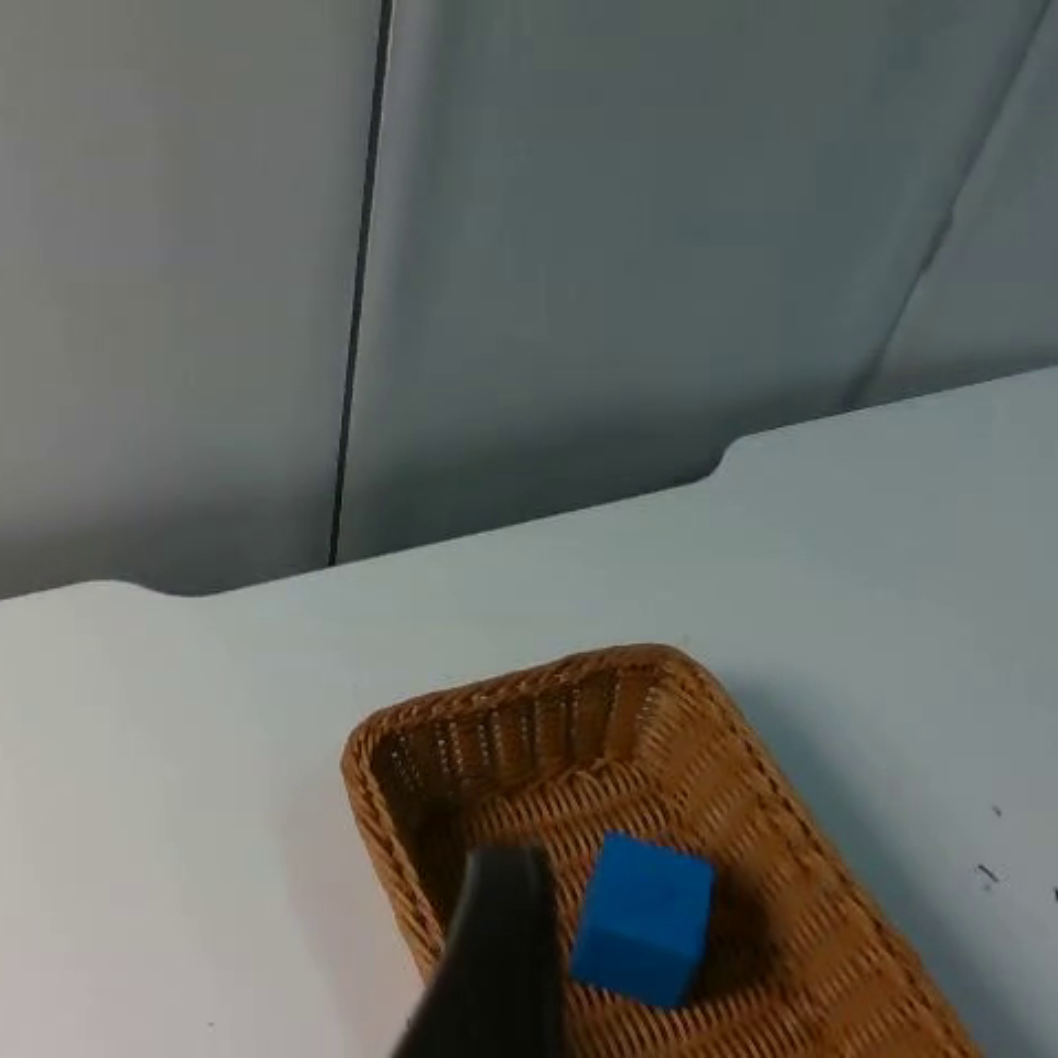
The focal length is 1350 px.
The breadth of the cube is about 5 centimetres.
Going straight from the basket at (384, 805) to the cube at (644, 920) covers 12 centimetres.
